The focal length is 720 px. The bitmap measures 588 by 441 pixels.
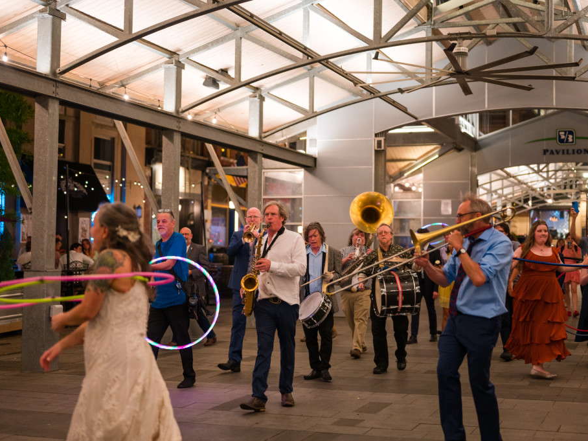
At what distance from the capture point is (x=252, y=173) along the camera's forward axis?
619 inches

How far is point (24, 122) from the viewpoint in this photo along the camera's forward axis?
52.4 ft

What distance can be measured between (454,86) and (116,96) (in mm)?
10457

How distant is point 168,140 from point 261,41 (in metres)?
2.62

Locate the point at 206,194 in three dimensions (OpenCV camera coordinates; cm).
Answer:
(-367, -109, 3059)

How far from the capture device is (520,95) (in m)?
18.1

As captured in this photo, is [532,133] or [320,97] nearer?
[320,97]

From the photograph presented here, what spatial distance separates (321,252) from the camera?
32.7 ft

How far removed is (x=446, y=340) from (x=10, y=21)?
755 cm

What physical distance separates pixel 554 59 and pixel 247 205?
8565 mm

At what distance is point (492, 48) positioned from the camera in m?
18.7

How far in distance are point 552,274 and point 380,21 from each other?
17.4 feet

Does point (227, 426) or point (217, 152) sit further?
point (217, 152)

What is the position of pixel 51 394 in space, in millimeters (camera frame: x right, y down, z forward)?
(-2549, 1825, 7668)

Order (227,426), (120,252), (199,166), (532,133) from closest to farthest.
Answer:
1. (120,252)
2. (227,426)
3. (532,133)
4. (199,166)

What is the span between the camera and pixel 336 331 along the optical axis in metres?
12.8

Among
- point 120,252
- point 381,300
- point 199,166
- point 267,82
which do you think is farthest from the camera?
point 199,166

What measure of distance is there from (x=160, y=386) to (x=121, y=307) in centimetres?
48

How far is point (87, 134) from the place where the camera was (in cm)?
2334

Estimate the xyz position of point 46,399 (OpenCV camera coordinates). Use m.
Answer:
(-2.49, 1.81, 7.36)

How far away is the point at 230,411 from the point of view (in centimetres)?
682

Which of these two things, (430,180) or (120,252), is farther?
(430,180)

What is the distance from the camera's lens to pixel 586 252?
15282 mm
